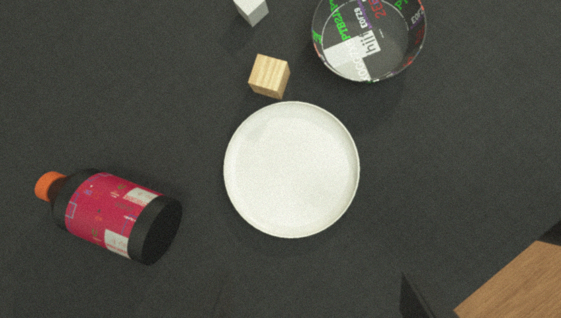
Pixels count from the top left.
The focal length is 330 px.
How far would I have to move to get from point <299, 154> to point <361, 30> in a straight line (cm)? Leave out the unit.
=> 15
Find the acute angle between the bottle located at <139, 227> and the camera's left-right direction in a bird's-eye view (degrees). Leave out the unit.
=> 20
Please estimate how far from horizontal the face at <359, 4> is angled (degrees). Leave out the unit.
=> 0
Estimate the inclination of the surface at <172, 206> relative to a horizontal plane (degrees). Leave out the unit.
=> 90
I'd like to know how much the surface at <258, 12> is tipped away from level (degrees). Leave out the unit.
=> 90
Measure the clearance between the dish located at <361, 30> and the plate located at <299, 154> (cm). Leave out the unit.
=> 4
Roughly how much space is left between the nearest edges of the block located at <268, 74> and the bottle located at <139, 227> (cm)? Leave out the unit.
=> 14
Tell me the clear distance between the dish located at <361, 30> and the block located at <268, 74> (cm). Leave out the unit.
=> 3
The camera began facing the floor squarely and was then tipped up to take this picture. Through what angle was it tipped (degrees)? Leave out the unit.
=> 9
